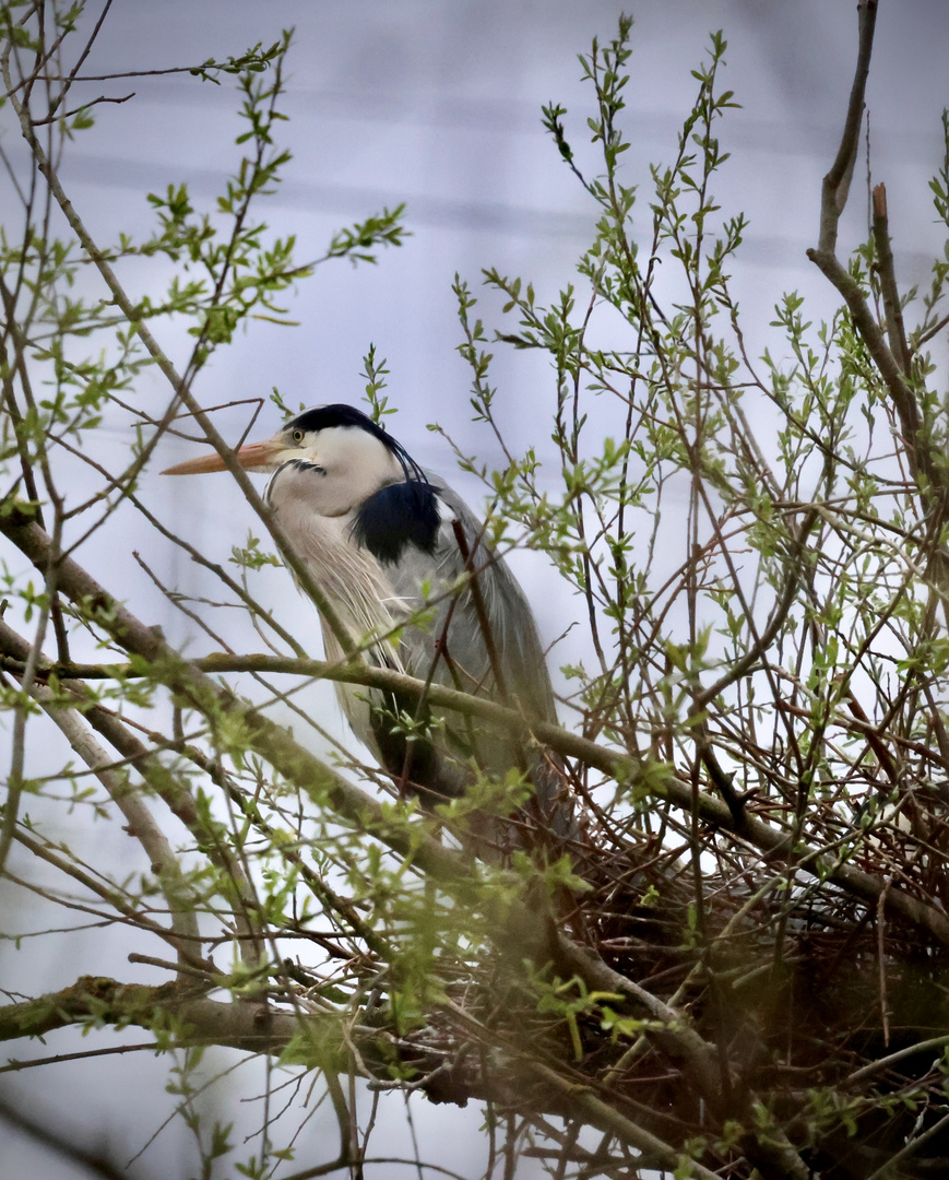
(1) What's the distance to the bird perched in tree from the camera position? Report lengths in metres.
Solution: 1.64 metres
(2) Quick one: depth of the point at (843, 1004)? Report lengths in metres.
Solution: 1.28 metres
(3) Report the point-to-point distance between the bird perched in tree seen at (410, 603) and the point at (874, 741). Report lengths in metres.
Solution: 0.53 metres
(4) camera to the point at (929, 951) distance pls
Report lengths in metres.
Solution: 1.26 metres
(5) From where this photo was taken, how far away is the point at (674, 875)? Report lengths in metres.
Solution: 1.32 metres
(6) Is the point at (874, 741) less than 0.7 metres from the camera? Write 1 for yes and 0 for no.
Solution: 0
